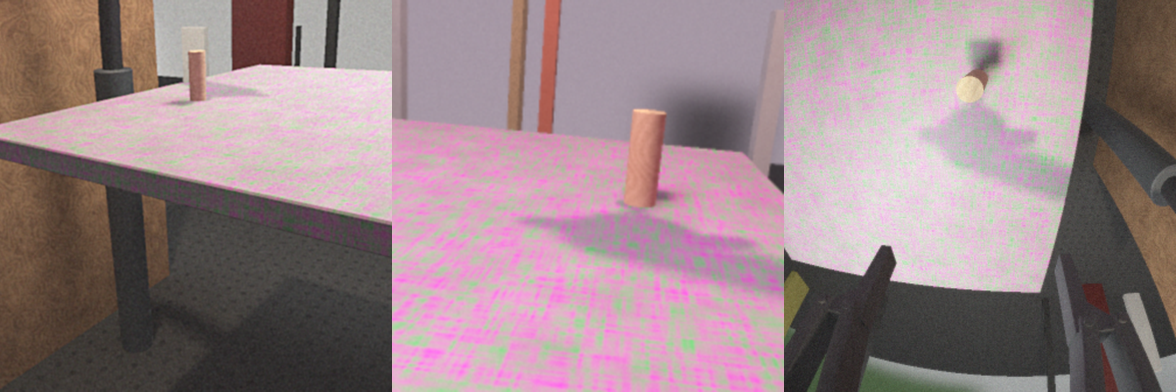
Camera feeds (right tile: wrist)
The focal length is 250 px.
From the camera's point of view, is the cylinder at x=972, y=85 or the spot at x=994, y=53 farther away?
the spot at x=994, y=53
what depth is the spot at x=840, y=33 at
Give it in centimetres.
about 27.0 centimetres
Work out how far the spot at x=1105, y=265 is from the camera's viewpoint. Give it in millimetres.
about 1579 millimetres
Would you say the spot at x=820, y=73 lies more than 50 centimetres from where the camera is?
no
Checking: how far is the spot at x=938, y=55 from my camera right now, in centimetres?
about 29.1 centimetres
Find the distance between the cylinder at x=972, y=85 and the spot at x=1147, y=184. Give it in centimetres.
about 34.3 centimetres
